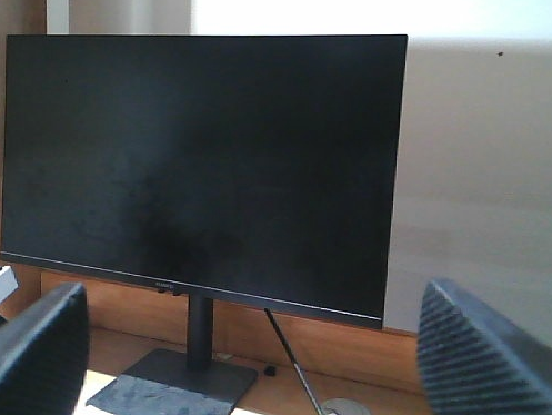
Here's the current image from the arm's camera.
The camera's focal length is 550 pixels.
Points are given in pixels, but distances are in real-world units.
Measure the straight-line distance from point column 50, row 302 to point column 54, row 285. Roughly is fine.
~942 mm.
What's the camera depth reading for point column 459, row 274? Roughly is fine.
~773 mm.
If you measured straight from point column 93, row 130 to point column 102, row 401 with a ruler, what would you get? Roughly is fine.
~356 mm.
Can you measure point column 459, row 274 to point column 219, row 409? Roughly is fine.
~372 mm.
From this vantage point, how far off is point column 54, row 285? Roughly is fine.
~966 mm.
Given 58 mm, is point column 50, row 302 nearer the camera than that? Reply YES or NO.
NO.
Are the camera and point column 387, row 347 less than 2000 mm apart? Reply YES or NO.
YES.
